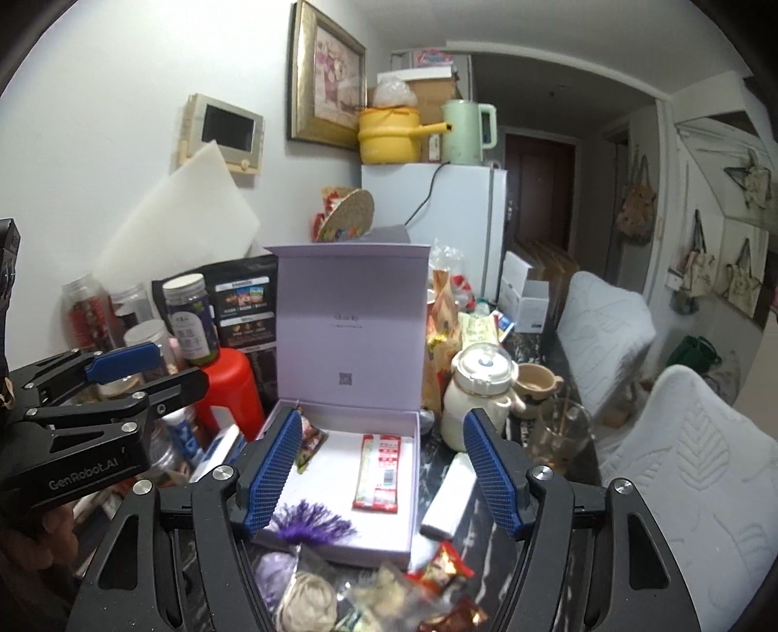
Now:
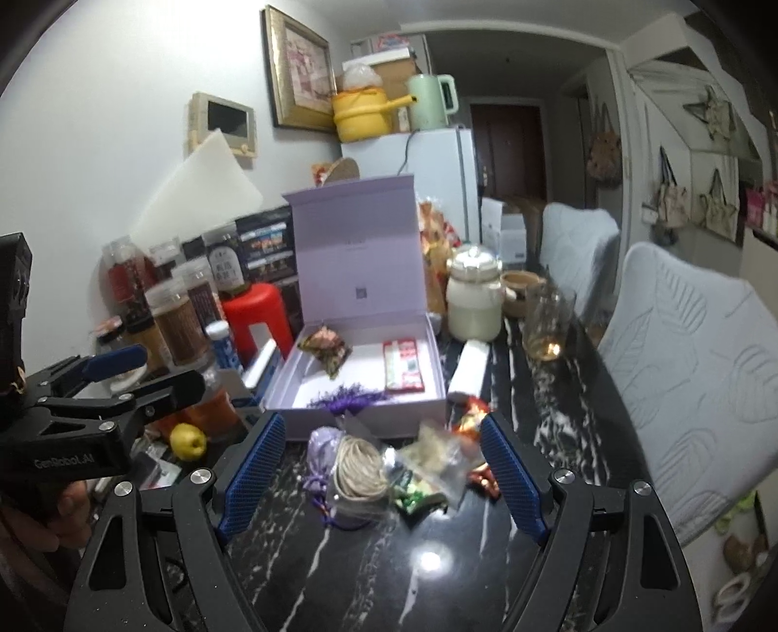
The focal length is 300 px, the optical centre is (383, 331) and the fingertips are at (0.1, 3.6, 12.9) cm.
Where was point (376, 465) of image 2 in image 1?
[325, 601]
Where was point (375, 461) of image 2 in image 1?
[325, 596]
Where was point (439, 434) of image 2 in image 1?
[398, 581]
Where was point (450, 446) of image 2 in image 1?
[408, 593]
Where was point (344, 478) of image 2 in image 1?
[287, 622]
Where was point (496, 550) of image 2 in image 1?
out of view
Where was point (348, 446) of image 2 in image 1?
[297, 586]
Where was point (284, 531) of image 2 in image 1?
out of view
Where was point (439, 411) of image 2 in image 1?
[404, 557]
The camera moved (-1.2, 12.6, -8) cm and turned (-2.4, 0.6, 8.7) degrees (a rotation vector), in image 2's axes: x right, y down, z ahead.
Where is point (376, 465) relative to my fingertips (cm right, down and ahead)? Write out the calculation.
Same point in image 1: (325, 601)
Lens distortion: too large to triangulate
Estimated depth ≈ 28.8 cm
Right of the camera ≈ -0.7 cm
Down from the camera ≈ 13.9 cm
Offset = (right, down, depth) - fingertips = (-0.7, 13.9, 28.8) - (0.1, 3.6, 12.9) = (-0.8, 10.3, 15.9) cm
Between the fingers? no
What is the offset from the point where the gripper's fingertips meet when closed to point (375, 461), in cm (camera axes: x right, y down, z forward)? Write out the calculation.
Same point in image 1: (325, 596)
Lens distortion: too large to triangulate
Estimated depth ≈ 29.6 cm
Right of the camera ≈ -0.9 cm
Down from the camera ≈ 13.7 cm
Offset = (right, down, depth) - fingertips = (-0.9, 13.7, 29.6) - (0.1, 3.6, 12.9) = (-1.0, 10.1, 16.7) cm
Between the fingers? no
